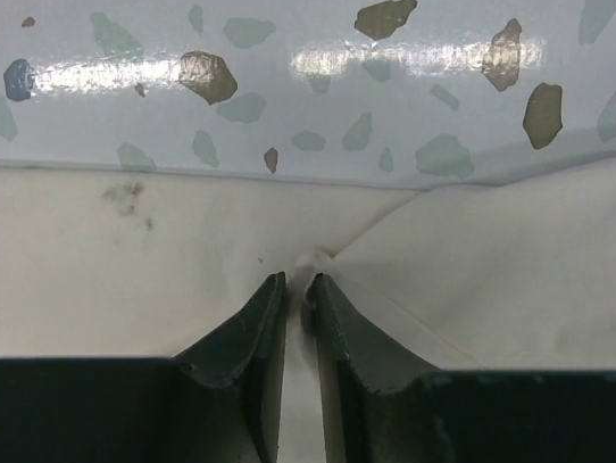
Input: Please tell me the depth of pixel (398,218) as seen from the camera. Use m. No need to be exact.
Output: 0.15 meters
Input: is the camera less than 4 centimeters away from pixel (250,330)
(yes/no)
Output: no
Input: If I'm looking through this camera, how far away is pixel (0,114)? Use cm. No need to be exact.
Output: 16 centimeters
